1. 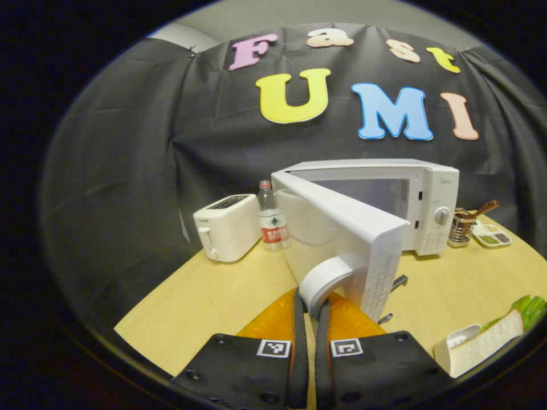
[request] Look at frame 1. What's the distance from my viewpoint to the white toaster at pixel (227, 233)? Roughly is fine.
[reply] 502 mm
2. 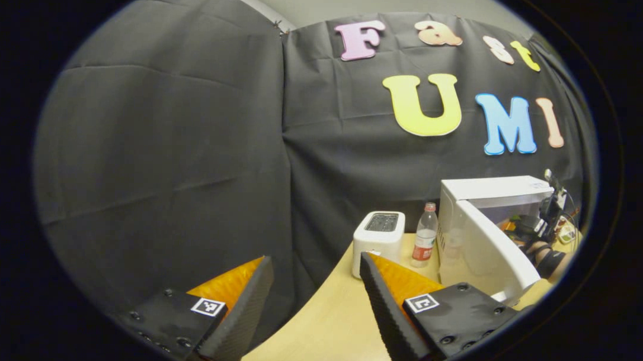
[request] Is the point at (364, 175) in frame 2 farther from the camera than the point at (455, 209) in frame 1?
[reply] Yes
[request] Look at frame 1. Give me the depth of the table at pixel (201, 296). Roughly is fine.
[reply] 381 mm
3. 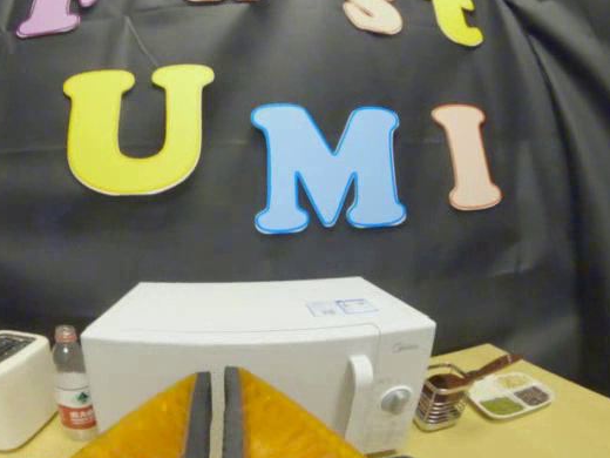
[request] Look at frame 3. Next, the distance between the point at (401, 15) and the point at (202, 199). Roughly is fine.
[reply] 882 mm
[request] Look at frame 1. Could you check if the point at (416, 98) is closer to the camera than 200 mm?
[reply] No
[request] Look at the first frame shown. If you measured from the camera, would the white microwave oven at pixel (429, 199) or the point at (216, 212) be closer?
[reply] The white microwave oven at pixel (429, 199)
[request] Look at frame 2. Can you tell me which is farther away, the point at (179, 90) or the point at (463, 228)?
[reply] The point at (179, 90)
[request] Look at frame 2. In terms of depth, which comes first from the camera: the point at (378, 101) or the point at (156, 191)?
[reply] The point at (156, 191)
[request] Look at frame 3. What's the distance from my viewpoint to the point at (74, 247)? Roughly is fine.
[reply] 689 mm
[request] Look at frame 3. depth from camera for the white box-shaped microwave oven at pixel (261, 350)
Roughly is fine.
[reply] 401 mm
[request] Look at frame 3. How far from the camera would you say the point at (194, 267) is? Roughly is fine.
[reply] 767 mm
